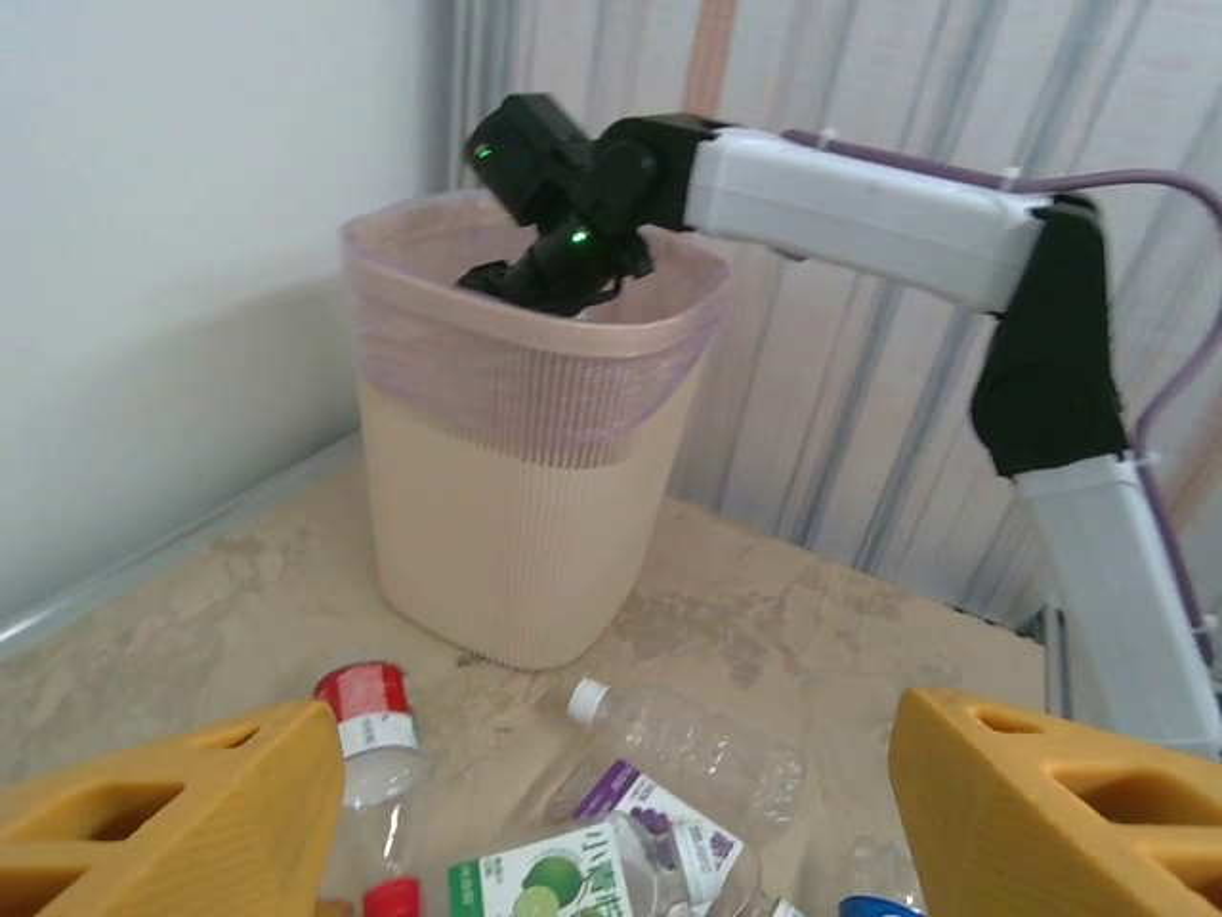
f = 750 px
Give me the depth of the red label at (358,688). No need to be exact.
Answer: I'd say 47 centimetres.
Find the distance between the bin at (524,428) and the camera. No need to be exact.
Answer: 45 centimetres from the camera.
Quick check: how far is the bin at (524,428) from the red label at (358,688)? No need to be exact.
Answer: About 20 centimetres.
